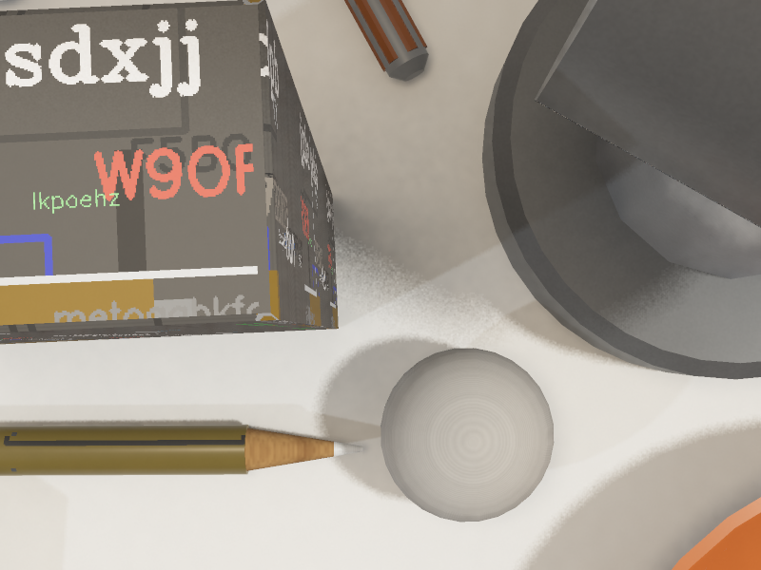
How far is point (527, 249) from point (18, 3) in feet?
0.505

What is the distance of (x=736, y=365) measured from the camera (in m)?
0.271

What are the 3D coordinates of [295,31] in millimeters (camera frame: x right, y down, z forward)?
(-23, -69, 309)

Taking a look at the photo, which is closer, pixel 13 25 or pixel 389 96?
pixel 13 25

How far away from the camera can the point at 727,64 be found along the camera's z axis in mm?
133

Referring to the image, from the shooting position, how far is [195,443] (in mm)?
291

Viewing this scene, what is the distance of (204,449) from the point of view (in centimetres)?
29.1

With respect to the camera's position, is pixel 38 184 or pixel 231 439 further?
pixel 231 439

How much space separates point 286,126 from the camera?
0.151 m

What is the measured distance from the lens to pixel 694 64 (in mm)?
134

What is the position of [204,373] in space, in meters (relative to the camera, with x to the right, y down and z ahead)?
(-0.047, 0.024, 0.305)

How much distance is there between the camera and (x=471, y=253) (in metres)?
0.306

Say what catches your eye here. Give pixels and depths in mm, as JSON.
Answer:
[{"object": "ball", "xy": [467, 434], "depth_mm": 262}]

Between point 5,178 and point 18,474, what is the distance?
18.7 cm

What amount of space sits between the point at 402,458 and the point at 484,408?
0.023 m

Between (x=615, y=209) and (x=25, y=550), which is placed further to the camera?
(x=25, y=550)

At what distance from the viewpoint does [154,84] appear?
0.126m

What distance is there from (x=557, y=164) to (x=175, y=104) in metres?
0.160
